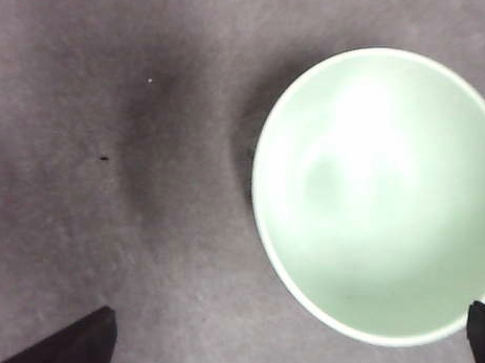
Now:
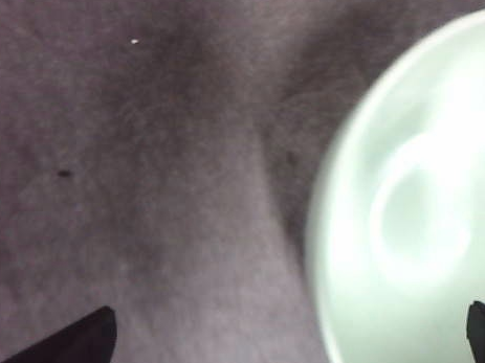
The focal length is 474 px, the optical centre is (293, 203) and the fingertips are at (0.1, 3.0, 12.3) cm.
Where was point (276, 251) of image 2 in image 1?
[239, 213]
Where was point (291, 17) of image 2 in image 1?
[248, 66]
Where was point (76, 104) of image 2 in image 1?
[113, 116]
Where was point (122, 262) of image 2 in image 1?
[137, 215]
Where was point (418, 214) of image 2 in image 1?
[331, 186]
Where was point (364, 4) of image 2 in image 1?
[296, 59]
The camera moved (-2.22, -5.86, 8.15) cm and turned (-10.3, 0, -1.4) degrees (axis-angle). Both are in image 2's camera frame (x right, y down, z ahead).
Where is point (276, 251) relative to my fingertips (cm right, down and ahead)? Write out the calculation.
Match in image 1: (239, 213)
Lens distortion: small
Without the rotation = (239, 213) rotated by (10.3, 0, 1.4) degrees = (239, 126)
Shift in y = 126 − 251 = -125 px
Pixels from centre = 126 − 203 = -77 px
Depth = (focal length × move down − pixels from centre × move ahead) / shift = (474 × (-5.86) − (-77) × 8.15) / (-125) = (-2777.64 − (-627.55)) / (-125) = -2150.09 / (-125) = 17.2 cm
Right of the camera = (x − centre x) × depth / focal length = (276 − 293) × 17.2 / 474 = -0.6 cm
Down from the camera = (y − centre y) × depth / focal length = (251 − 203) × 17.2 / 474 = 1.7 cm
From the fingertips = (right, down, depth) − fingertips = (-0.6, 1.7, 17.2) − (0.1, 3.0, 12.3) = (-0.7, -1.3, 4.9) cm
Between the fingers? no
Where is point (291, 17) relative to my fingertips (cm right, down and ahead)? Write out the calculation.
Match in image 1: (248, 66)
Lens distortion: small
Without the rotation = (248, 66) rotated by (10.3, 0, 1.4) degrees = (249, -34)
Shift in y = -34 − 17 = -51 px
Pixels from centre = -34 − 203 = -237 px
Depth = (focal length × move down − pixels from centre × move ahead) / shift = (474 × (-5.86) − (-237) × 8.15) / (-51) = (-2777.64 − (-1931.55)) / (-51) = -846.09 / (-51) = 16.6 cm
Right of the camera = (x − centre x) × depth / focal length = (291 − 293) × 16.6 / 474 = -0.1 cm
Down from the camera = (y − centre y) × depth / focal length = (17 − 203) × 16.6 / 474 = -6.5 cm
From the fingertips = (right, down, depth) − fingertips = (-0.1, -6.5, 16.6) − (0.1, 3.0, 12.3) = (-0.2, -9.5, 4.3) cm
Between the fingers? no
